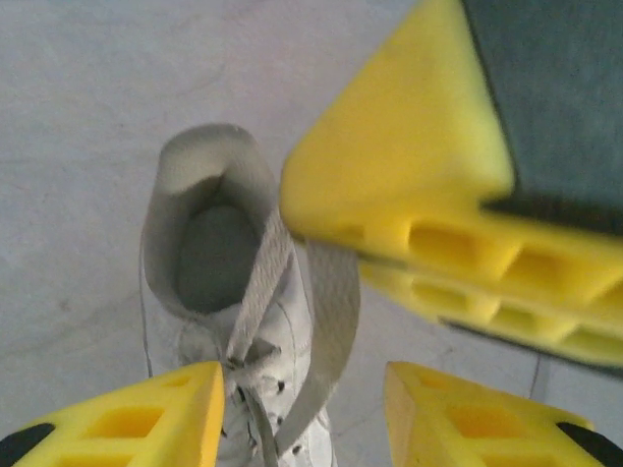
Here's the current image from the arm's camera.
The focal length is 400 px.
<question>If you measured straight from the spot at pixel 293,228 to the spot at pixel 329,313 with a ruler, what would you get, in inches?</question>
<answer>0.7 in</answer>
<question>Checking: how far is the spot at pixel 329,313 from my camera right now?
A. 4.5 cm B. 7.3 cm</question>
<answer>B.</answer>
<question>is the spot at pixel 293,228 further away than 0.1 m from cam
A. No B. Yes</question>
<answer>A.</answer>
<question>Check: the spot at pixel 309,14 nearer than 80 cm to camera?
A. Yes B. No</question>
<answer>A.</answer>
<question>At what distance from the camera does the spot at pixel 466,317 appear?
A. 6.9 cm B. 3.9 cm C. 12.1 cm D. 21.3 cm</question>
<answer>A.</answer>
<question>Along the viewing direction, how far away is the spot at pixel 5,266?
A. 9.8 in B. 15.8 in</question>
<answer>A.</answer>
